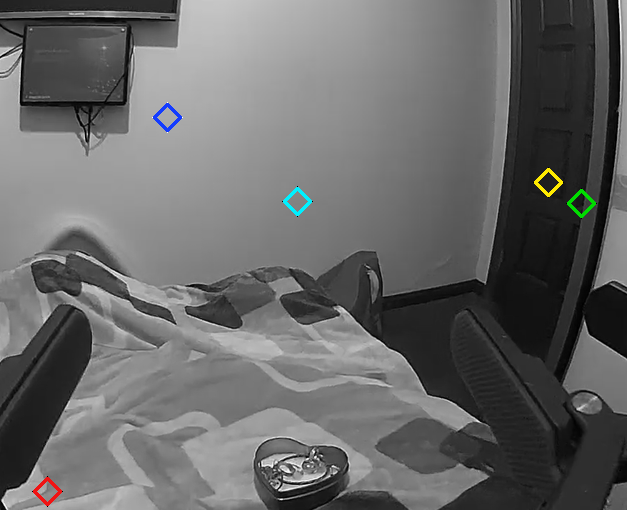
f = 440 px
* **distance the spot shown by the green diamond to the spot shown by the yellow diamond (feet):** 0.7
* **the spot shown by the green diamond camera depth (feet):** 5.8
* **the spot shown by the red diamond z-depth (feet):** 1.2
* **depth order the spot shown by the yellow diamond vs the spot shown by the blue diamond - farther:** spot shown by the yellow diamond
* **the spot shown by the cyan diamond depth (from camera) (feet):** 6.0
